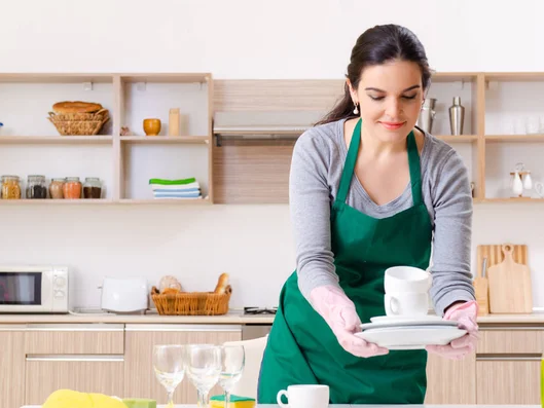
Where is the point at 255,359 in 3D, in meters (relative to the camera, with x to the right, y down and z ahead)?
(-0.05, 0.44, 2.32)

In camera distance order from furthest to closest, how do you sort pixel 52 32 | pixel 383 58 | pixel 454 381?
pixel 52 32, pixel 454 381, pixel 383 58

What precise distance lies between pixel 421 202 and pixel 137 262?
2972 mm

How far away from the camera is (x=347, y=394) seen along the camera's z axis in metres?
1.88

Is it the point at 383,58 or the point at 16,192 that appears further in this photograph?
the point at 16,192

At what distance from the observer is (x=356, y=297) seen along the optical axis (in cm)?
199

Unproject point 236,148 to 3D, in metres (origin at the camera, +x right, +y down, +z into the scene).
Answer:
(-0.20, -0.31, 4.68)

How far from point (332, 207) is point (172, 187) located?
2.60 metres

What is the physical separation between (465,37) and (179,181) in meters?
1.84

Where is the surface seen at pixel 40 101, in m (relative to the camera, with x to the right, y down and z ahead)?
(-1.33, -0.59, 4.75)

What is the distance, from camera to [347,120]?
2078 millimetres

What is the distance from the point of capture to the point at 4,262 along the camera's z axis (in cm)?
471

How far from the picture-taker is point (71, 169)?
15.5ft

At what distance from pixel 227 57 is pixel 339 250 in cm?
292

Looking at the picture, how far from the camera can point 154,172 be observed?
4698mm

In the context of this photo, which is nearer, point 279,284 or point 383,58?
point 383,58

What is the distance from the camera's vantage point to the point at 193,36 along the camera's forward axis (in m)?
4.76

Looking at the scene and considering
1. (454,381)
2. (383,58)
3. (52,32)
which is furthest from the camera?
(52,32)

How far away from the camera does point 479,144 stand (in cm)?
446

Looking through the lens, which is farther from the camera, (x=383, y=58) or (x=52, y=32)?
(x=52, y=32)

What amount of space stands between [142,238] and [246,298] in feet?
2.23

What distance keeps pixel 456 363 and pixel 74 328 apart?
190cm

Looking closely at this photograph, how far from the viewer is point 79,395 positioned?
45.4 inches
